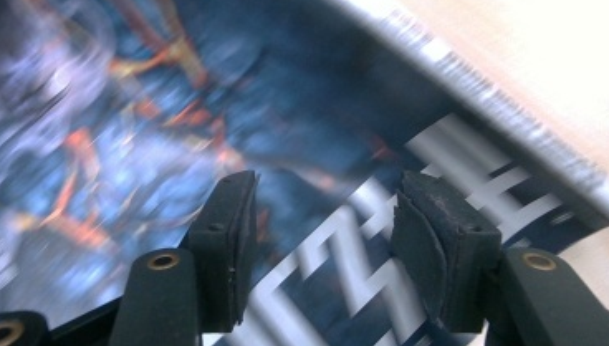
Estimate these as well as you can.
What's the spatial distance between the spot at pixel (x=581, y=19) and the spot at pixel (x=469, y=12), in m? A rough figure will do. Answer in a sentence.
The segment joining the spot at pixel (x=581, y=19) and the spot at pixel (x=469, y=12) has a length of 0.04 metres.
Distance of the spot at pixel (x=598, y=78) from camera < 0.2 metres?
yes
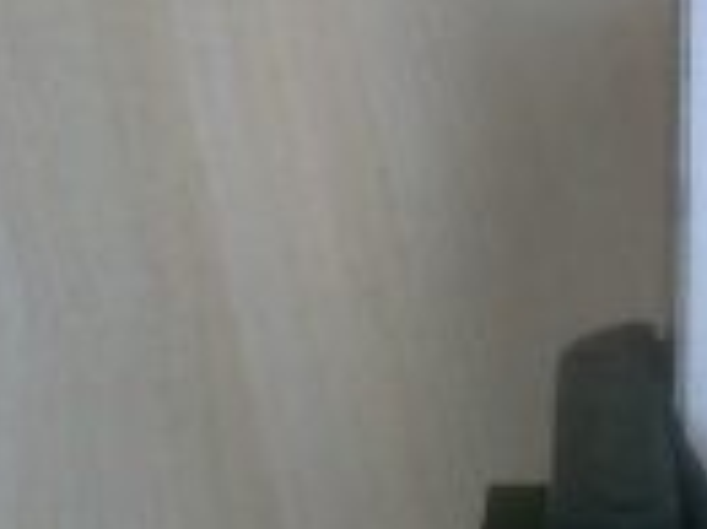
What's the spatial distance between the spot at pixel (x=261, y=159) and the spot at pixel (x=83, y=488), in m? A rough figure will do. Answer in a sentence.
The segment joining the spot at pixel (x=261, y=159) and the spot at pixel (x=83, y=488) has a length of 0.06 metres.
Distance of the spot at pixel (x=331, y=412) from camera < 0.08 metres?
no
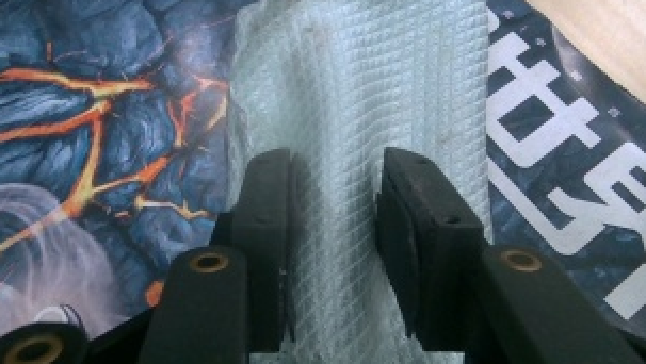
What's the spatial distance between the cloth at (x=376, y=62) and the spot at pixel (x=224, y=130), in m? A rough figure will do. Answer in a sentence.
The segment joining the cloth at (x=376, y=62) and the spot at pixel (x=224, y=130) has a length of 0.04 metres.
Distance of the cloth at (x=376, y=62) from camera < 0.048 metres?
no
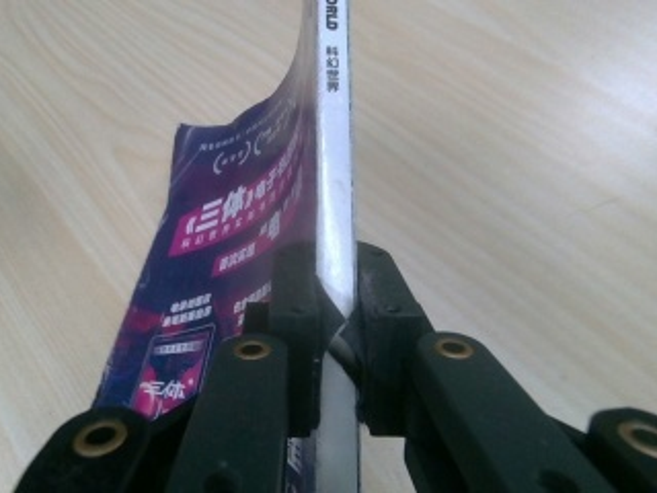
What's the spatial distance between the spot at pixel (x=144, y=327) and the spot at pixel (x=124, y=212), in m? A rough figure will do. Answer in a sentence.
The segment joining the spot at pixel (x=144, y=327) and the spot at pixel (x=124, y=212) has a length of 0.08 metres.
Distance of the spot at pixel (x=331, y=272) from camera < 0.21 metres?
yes
